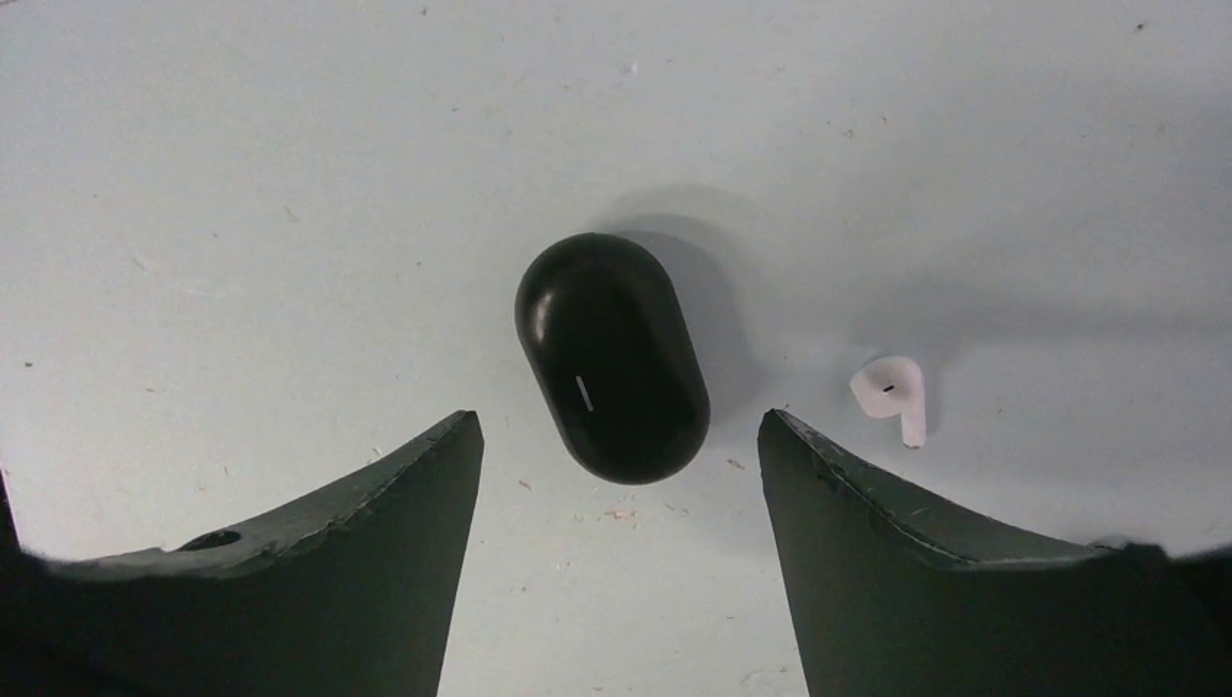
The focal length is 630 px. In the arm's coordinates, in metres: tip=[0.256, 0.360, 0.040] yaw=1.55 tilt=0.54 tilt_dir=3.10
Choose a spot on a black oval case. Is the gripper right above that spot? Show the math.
Black oval case: pixel (600, 318)
Going straight down, the gripper lands at: (618, 419)
Offset right in the image ≈ -0.005 m
Offset up in the image ≈ 0.026 m
Image right, in the arm's axes = (cos(yaw), sin(yaw)) = (cos(1.55), sin(1.55)) = (0.021, 1.000)
Image up, in the arm's axes = (-sin(yaw), cos(yaw)) = (-1.000, 0.021)
Move = offset right × image right + offset up × image up = -0.005 × (0.021, 1.000) + 0.026 × (-1.000, 0.021) = (-0.026, -0.004) m
Goal = tip + move = (0.256, 0.360) + (-0.026, -0.004) = (0.230, 0.356) m
Distance to move = √((-0.026)² + (-0.004)²) = 0.026 m
Lined up (within 0.02 m)? 0.026 ≥ 0.02, so no
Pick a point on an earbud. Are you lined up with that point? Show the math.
Earbud: pixel (886, 384)
Going straight down, the gripper lands at: (618, 419)
Offset right in the image ≈ 0.070 m
Offset up in the image ≈ 0.003 m
Image right, in the arm's axes = (cos(yaw), sin(yaw)) = (cos(1.55), sin(1.55)) = (0.021, 1.000)
Image up, in the arm's axes = (-sin(yaw), cos(yaw)) = (-1.000, 0.021)
Move = offset right × image right + offset up × image up = 0.070 × (0.021, 1.000) + 0.003 × (-1.000, 0.021) = (-0.002, 0.070) m
Goal = tip + move = (0.256, 0.360) + (-0.002, 0.070) = (0.254, 0.430) m
Distance to move = √((-0.002)² + 0.070²) = 0.070 m
Lined up (within 0.02 m)? 0.070 ≥ 0.02, so no
